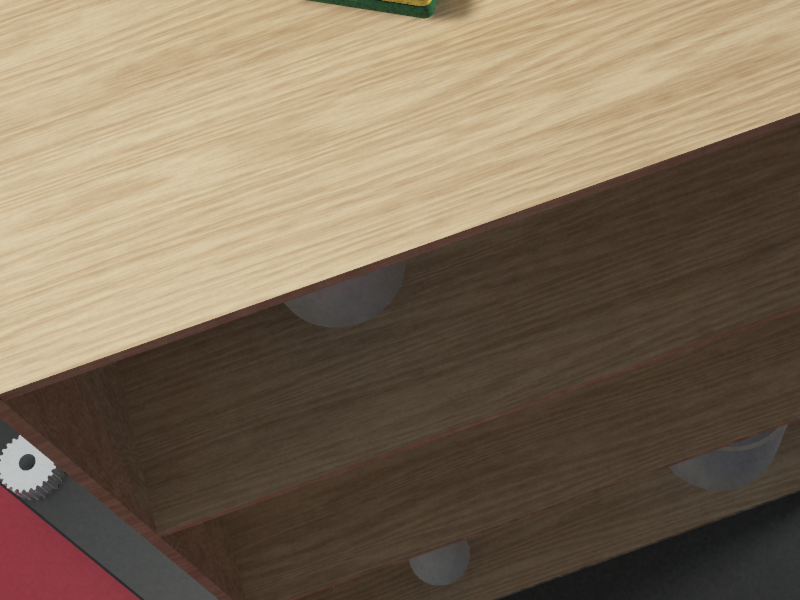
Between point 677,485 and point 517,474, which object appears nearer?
point 517,474

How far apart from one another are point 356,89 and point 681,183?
0.224m

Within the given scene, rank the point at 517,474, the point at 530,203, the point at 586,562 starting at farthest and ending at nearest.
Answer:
the point at 586,562
the point at 517,474
the point at 530,203

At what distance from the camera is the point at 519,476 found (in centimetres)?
74.8

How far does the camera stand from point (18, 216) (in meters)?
0.450

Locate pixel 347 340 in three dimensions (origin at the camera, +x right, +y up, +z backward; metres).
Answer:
(-0.025, -0.019, -0.606)

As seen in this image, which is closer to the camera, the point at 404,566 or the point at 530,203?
the point at 530,203

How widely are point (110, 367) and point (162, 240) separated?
0.180 meters

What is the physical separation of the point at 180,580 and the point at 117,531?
0.064 meters

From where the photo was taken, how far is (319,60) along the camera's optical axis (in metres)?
0.461

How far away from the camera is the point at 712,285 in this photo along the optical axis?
0.593 m

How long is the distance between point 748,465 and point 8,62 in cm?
57.3

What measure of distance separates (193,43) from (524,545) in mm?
537

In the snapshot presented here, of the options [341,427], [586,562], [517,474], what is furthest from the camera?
[586,562]

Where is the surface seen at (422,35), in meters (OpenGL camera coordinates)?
(0.008, 0.095, -0.460)

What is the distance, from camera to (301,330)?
2.007 ft

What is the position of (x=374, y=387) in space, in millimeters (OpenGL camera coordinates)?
(-12, -41, -594)

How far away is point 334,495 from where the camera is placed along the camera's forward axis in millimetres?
758

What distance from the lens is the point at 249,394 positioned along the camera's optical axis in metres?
0.601

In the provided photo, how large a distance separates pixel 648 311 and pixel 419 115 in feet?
0.639

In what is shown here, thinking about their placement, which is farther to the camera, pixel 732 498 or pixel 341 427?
pixel 732 498

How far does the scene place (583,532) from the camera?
0.905m

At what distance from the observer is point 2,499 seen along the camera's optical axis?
6.264ft
